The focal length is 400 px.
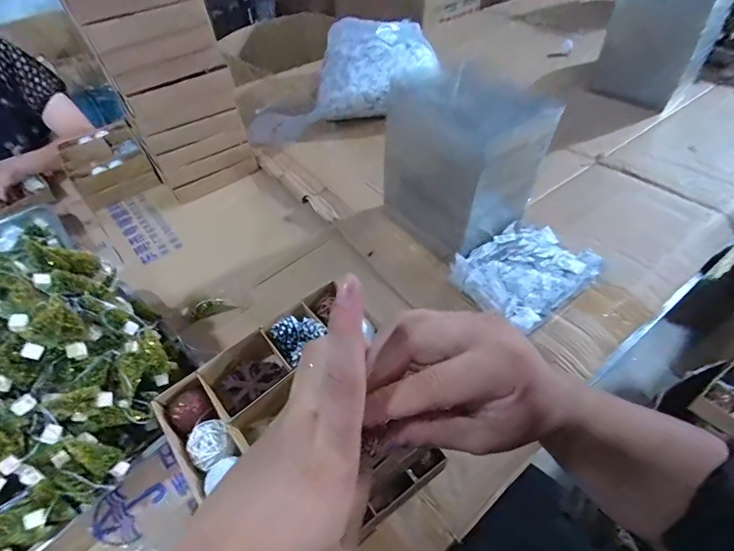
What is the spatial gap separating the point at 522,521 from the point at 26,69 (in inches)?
56.02

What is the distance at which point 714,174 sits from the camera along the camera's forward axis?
0.859m

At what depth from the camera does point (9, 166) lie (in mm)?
908

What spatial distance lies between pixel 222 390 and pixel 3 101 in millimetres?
1110

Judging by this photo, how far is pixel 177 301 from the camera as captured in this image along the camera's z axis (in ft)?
2.431

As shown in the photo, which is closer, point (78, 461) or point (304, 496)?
point (304, 496)

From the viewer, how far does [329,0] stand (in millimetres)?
2311

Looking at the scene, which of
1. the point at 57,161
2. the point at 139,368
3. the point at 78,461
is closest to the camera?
the point at 78,461

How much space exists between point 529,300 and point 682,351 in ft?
3.327

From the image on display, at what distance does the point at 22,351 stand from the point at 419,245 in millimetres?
595

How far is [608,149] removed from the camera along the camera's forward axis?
97.8cm

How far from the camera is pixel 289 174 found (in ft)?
3.060

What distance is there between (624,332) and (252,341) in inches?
22.24

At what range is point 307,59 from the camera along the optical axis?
1769 mm

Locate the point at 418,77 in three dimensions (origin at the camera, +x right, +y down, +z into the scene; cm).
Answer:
(12.5, -48.6, 100.7)

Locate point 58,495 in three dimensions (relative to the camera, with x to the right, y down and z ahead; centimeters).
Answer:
(-35.7, 25.5, 45.2)

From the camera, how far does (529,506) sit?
1.821 ft

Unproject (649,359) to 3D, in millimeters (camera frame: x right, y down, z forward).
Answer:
(933, 277, 1330)

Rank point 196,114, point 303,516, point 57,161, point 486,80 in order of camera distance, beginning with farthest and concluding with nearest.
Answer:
1. point 57,161
2. point 196,114
3. point 486,80
4. point 303,516

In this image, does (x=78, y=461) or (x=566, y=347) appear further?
(x=566, y=347)

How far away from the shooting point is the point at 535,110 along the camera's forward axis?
2.044 feet

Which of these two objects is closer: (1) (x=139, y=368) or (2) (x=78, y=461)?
(2) (x=78, y=461)

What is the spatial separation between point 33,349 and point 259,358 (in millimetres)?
282
